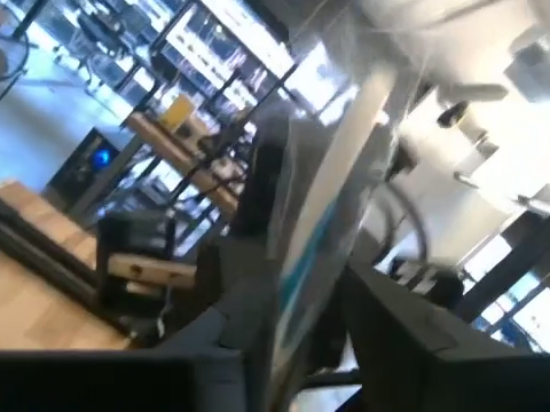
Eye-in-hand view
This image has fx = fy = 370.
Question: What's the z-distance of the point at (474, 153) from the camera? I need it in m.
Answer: Roughly 4.193 m from the viewpoint.

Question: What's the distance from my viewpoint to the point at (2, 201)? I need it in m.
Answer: Close to 0.621 m.

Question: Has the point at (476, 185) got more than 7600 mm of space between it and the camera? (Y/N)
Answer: N

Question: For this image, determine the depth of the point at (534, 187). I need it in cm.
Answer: 371.3 cm or so.

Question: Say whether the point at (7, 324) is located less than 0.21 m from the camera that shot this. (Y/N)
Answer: N

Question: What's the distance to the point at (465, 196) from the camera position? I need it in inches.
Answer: The camera is 164.5 in from the point at (465, 196).

